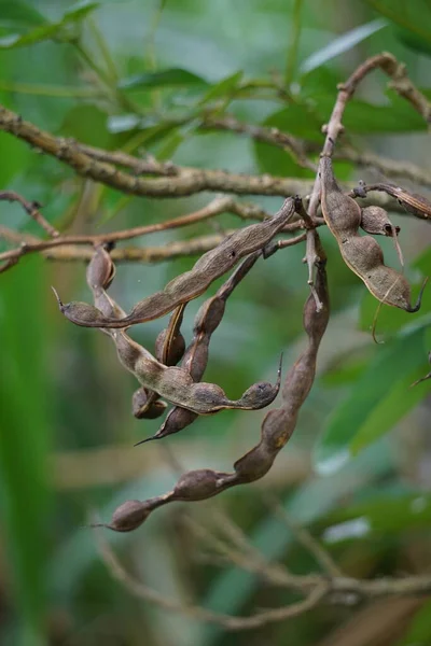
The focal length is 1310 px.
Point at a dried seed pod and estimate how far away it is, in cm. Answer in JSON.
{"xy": [272, 421], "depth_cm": 44.9}
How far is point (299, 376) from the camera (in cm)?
45.0
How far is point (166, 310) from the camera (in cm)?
42.5
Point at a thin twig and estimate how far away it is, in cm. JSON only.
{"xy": [200, 611], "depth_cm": 67.4}
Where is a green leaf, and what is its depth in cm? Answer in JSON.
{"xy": [162, 80], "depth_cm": 58.8}
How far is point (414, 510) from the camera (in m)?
0.657
